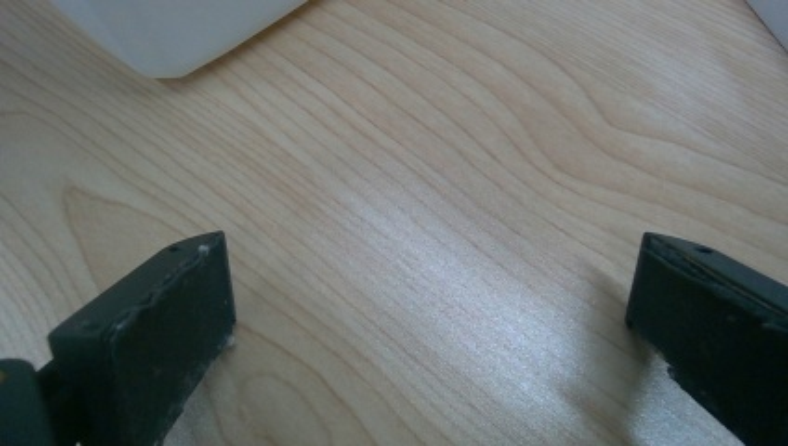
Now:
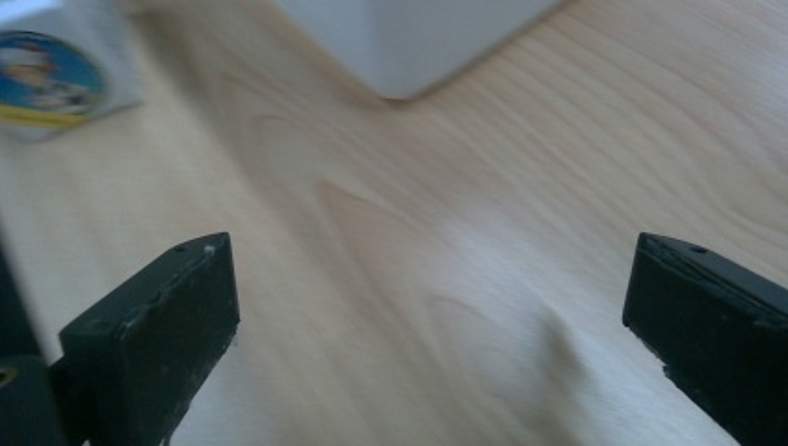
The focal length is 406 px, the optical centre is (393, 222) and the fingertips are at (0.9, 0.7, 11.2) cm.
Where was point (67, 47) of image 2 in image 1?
out of view
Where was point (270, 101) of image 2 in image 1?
[14, 94]
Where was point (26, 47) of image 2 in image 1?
out of view
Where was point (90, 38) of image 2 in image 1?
out of view
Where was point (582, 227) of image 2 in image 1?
[387, 206]
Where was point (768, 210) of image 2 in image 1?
[592, 165]
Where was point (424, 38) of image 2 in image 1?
out of view
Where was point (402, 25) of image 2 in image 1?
out of view
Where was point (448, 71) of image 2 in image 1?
[231, 40]
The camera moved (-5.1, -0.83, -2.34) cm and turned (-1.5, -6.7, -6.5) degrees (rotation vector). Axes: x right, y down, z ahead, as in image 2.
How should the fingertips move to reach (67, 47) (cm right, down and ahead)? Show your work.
In image 1: out of view, so can't triangulate
Estimated depth ≈ 14.1 cm
Right of the camera = (x - centre x) · depth / focal length = (67 - 393) · 14.1 / 406 = -11.3 cm
Down from the camera = (y - centre y) · depth / focal length = (47 - 222) · 14.1 / 406 = -6.1 cm
Offset = (right, down, depth) - fingertips = (-11.3, -6.1, 14.1) - (0.9, 0.7, 11.2) = (-12.2, -6.8, 2.9) cm
Would the fingertips close on that exact spot? no
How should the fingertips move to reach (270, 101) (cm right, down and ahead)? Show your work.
In image 1: (14, 94)
Lens distortion: small
Without the rotation = (14, 94) rotated by (1.5, 6.7, 6.5) degrees = (107, 58)
Parallax in x = 107 - 270 = -163 px
Pixels from centre = 107 - 393 = -286 px
Depth = (focal length · move right - pixels from centre · move ahead) / parallax = (406 · (-5.1) - (-286) · (-2.34)) / (-163) = (-2070.6 - 669.24) / (-163) = -2739.84 / (-163) = 16.8 cm
Right of the camera = (x - centre x) · depth / focal length = (270 - 393) · 16.8 / 406 = -5.1 cm
Down from the camera = (y - centre y) · depth / focal length = (101 - 222) · 16.8 / 406 = -5.0 cm
Offset = (right, down, depth) - fingertips = (-5.1, -5.0, 16.8) - (0.9, 0.7, 11.2) = (-6.0, -5.7, 5.6) cm
Would the fingertips close on that exact spot? no
